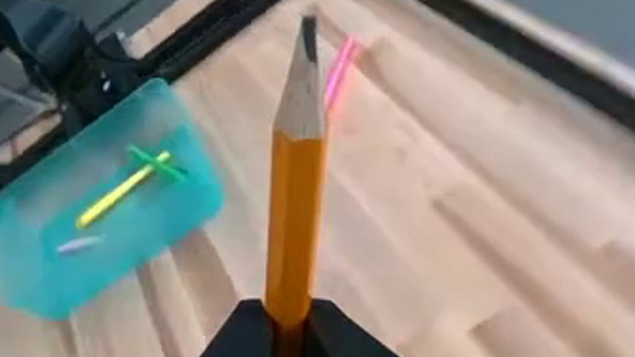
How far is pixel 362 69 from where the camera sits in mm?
668

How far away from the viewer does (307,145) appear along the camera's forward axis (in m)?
0.09

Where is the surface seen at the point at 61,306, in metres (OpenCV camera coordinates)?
(-0.270, 0.135, 0.616)

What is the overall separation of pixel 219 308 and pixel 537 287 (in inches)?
10.34

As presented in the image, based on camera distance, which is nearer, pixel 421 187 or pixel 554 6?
pixel 421 187

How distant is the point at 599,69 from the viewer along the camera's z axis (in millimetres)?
530

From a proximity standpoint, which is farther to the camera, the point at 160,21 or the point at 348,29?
the point at 160,21

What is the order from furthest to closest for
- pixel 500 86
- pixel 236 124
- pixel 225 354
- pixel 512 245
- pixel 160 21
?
1. pixel 160 21
2. pixel 236 124
3. pixel 500 86
4. pixel 512 245
5. pixel 225 354

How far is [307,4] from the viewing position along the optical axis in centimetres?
78.8

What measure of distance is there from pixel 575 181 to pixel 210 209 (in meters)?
0.33

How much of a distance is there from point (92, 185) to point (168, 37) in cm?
24.5

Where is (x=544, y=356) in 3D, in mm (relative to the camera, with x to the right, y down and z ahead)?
(146, 116, 415)

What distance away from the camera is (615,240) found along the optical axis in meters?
0.45

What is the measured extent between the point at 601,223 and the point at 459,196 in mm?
105

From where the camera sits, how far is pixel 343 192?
57.4cm

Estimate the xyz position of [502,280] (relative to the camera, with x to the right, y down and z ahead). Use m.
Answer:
(0.131, 0.074, 0.461)

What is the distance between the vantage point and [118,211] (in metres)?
0.69

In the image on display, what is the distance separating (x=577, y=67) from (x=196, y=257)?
14.69 inches

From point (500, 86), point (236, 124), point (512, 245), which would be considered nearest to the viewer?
point (512, 245)

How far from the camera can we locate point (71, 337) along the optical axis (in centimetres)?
60.1

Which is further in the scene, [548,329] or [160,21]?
[160,21]

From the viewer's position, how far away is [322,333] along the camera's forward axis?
0.09 m

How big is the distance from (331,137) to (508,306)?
0.25 m
